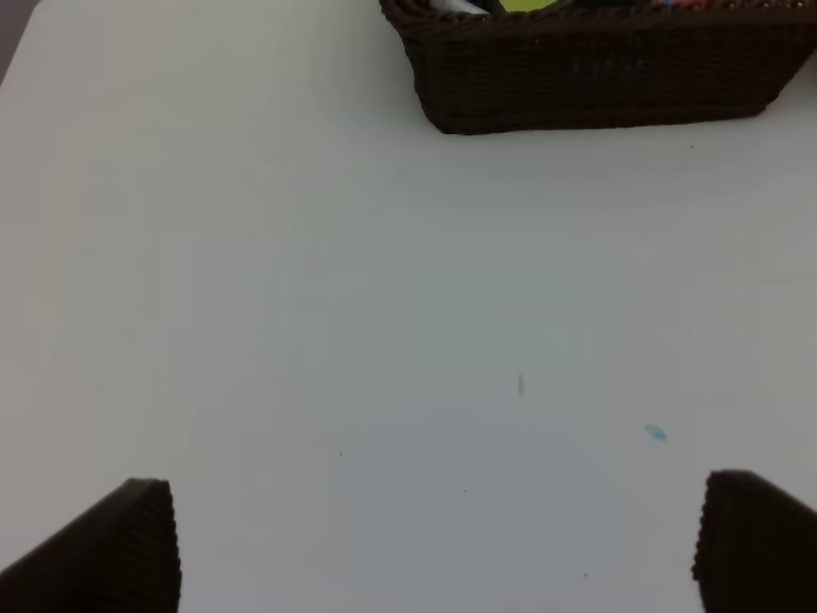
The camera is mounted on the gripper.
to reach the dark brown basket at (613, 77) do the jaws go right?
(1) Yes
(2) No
1
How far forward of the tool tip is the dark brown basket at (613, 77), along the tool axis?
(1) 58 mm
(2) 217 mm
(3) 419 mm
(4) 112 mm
3
